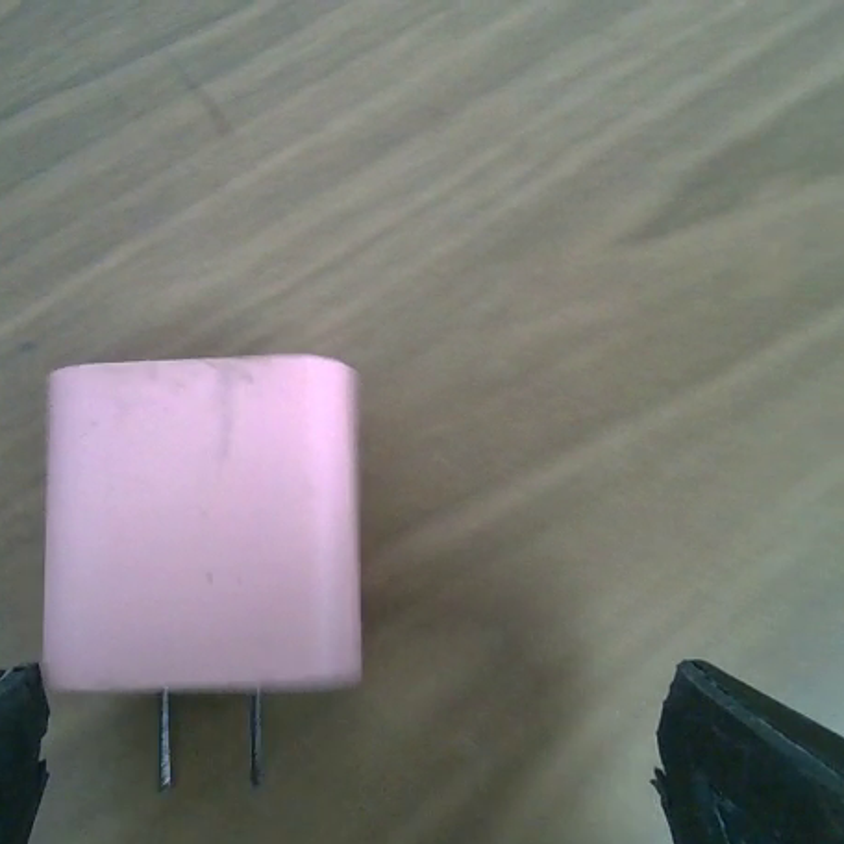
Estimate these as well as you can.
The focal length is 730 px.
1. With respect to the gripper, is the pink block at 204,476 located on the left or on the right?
left
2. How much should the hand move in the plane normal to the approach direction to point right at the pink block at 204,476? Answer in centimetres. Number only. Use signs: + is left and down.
[+1.8, -3.0]
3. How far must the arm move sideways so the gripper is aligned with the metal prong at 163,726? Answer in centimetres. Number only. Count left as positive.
+2.9
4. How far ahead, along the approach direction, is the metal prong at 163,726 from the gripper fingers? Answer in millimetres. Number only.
12
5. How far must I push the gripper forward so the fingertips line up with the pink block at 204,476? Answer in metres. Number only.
0.009
